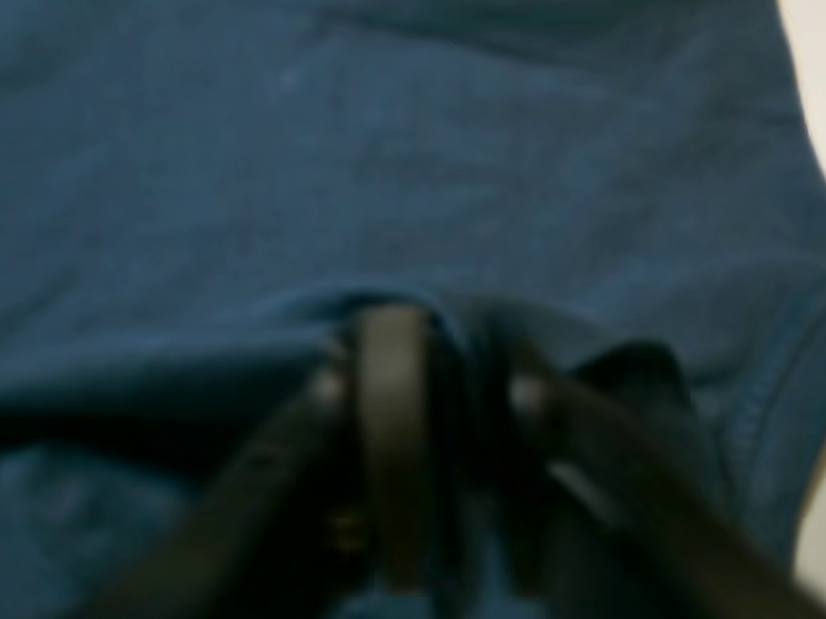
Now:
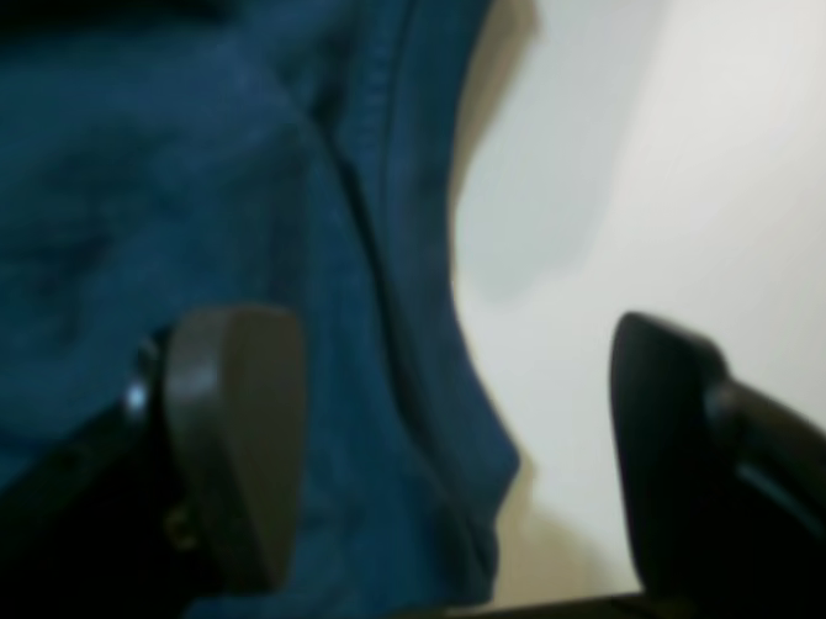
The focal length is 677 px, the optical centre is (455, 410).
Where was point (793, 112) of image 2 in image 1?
out of view
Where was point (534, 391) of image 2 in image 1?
out of view
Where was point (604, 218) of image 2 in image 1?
out of view
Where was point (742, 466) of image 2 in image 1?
on the gripper
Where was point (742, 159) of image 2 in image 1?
out of view
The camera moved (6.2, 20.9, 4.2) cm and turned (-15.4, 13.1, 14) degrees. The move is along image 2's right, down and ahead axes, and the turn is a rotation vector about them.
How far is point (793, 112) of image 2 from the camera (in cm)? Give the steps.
Match in image 1: out of view, so can't triangulate
Depth ≈ 22.0 cm
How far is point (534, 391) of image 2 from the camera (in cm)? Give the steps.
Match in image 1: out of view, so can't triangulate
Depth ≈ 19.4 cm
